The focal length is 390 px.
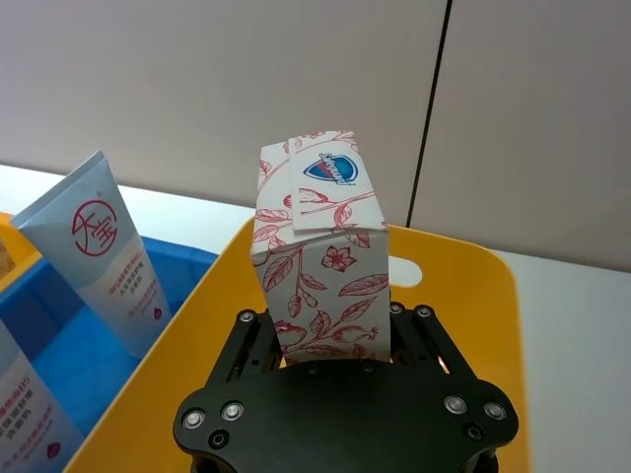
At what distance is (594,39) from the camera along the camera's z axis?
26.5 cm

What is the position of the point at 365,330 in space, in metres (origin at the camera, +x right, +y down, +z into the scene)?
(0.016, 0.031, 0.126)

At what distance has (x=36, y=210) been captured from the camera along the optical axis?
0.692 feet

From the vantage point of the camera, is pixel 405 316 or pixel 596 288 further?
pixel 596 288

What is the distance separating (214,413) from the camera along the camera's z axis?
107 mm

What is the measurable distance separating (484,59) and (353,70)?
104mm

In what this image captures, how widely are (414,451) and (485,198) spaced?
33.0 cm

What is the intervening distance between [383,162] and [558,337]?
0.731 feet

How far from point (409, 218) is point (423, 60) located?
17.5 centimetres

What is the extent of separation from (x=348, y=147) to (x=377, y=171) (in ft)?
0.884

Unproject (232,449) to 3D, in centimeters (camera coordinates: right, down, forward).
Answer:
(-2.2, 5.5, 9.8)

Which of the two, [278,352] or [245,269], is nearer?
[278,352]

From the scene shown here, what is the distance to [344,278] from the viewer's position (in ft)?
0.368

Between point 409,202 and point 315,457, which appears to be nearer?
point 315,457

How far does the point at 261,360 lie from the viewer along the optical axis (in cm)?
13.3

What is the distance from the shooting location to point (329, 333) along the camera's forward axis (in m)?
0.126

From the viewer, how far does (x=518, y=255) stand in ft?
1.316

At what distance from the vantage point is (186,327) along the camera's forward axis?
237mm

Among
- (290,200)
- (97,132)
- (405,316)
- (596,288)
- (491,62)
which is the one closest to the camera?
(290,200)

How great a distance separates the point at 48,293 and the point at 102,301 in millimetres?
115

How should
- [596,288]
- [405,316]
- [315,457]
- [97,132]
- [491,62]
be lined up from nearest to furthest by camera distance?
1. [315,457]
2. [405,316]
3. [491,62]
4. [596,288]
5. [97,132]

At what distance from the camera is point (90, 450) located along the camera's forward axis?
178mm

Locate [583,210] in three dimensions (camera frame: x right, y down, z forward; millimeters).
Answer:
(246, -23, 354)
